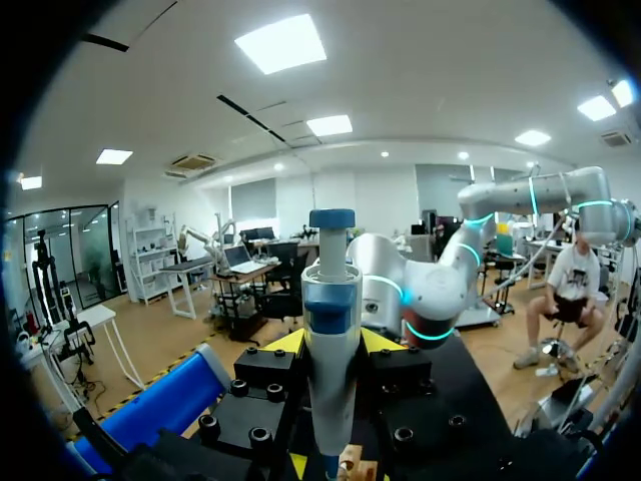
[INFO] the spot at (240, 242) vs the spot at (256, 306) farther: spot at (240, 242)
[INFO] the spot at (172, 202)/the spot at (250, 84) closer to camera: spot at (250, 84)
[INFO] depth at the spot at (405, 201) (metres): 4.9
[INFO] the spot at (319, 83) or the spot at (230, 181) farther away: spot at (230, 181)
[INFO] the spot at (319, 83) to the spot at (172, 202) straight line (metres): 4.3
